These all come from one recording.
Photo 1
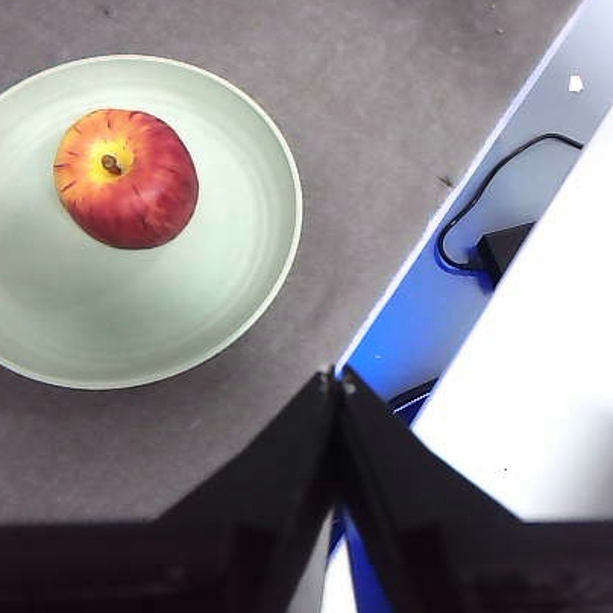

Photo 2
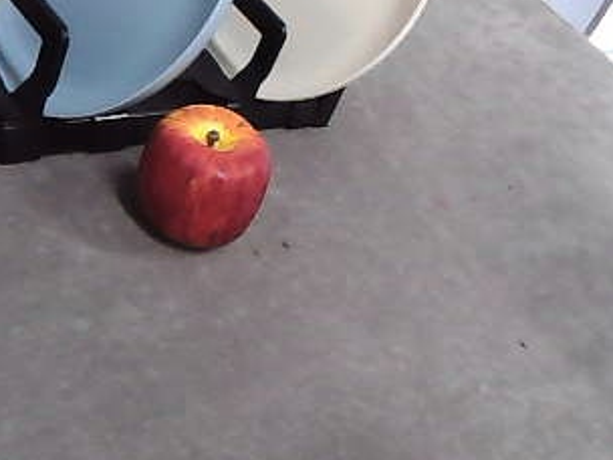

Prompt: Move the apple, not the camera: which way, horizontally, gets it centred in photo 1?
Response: Right

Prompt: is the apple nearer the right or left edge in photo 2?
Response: Left

